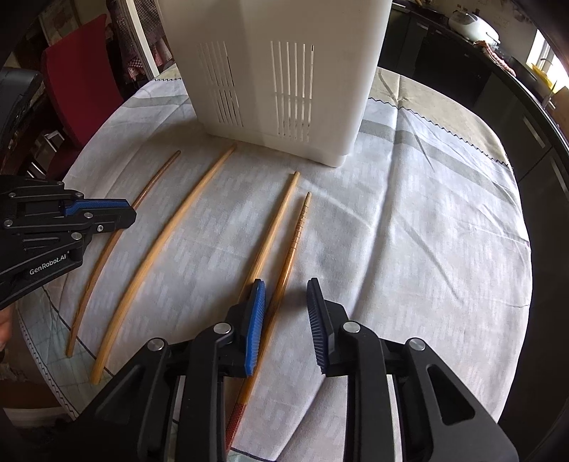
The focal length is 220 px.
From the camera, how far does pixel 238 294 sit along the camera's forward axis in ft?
0.418

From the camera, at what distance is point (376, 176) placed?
157mm

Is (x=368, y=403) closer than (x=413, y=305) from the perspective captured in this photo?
Yes

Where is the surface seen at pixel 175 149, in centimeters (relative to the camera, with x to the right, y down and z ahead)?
(-10.1, -8.1, 17.8)

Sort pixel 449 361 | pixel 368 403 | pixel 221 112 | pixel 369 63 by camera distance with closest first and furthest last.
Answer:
pixel 368 403 < pixel 369 63 < pixel 449 361 < pixel 221 112

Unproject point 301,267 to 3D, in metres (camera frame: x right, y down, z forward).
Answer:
(0.012, 0.020, 0.132)

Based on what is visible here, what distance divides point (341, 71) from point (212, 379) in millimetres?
137

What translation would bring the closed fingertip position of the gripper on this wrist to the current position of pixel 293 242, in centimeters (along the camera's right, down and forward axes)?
(0.6, -3.2, 0.8)

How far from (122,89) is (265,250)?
2078 millimetres

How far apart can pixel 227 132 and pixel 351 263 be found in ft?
0.471

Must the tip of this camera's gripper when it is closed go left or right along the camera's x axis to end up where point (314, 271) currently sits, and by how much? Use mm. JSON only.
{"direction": "right", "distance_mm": 19}

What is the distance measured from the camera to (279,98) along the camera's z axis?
0.382 ft

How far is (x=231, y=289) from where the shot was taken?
12.9cm

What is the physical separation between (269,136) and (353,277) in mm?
118

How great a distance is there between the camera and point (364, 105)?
0.344ft

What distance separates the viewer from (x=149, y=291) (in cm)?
12.9

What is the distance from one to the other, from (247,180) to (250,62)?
86 millimetres

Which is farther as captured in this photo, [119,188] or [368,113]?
[368,113]

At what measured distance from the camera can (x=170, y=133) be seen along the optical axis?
189 millimetres

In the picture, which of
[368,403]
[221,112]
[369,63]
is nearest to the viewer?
[368,403]

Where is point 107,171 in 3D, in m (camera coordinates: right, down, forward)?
(-0.194, -0.070, 0.177)

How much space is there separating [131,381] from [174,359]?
0.064ft

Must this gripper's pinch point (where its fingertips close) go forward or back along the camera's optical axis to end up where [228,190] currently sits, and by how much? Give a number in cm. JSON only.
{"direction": "forward", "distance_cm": 2.7}

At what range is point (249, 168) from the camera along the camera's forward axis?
163 mm

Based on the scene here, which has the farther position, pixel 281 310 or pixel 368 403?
pixel 281 310

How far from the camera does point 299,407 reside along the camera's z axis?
0.099 meters

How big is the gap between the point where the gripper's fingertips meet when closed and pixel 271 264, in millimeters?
20
